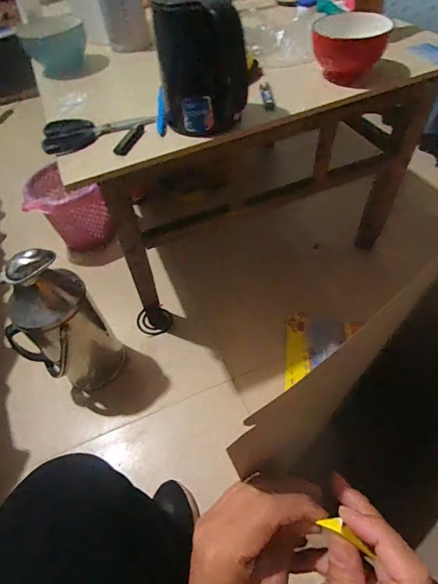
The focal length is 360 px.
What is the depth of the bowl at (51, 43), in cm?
79.1
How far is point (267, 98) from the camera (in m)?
0.63
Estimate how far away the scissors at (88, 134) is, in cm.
60.4
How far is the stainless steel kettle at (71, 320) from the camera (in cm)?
77.0
